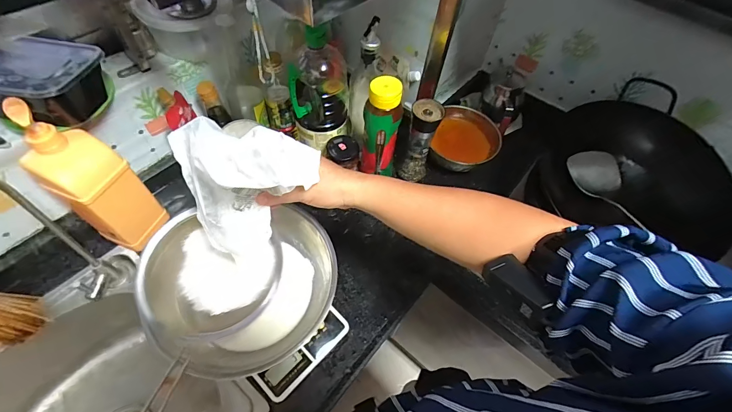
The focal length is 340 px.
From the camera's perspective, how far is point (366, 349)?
556 mm

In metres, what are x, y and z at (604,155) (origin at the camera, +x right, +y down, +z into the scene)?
(0.493, -0.103, 0.704)

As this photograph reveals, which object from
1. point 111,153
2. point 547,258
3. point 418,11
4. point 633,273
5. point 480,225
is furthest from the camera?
point 418,11

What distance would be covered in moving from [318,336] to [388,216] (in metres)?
0.276

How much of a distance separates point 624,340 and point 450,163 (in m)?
0.533

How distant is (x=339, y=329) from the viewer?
1.817 ft

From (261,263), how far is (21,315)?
0.953ft

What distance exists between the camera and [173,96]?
59.6 centimetres

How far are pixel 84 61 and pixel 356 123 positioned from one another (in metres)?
0.421

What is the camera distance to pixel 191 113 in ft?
2.121

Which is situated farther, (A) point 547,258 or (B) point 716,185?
(B) point 716,185

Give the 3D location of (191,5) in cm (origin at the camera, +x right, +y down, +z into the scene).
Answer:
(-27.8, -31.9, 54.1)

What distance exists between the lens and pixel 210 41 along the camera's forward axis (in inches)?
23.90

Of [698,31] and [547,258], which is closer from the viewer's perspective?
[547,258]

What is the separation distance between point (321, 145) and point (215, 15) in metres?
0.276

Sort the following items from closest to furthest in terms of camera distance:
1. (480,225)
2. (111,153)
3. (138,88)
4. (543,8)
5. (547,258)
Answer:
(547,258)
(480,225)
(111,153)
(138,88)
(543,8)

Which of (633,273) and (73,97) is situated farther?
(73,97)

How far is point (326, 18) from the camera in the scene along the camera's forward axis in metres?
0.320

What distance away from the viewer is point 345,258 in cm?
63.6

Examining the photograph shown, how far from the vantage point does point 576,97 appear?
31.85 inches

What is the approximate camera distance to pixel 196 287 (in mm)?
459

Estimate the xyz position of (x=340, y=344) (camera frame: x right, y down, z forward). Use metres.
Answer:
(-0.041, 0.224, 0.551)

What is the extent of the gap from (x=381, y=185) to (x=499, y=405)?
224 millimetres
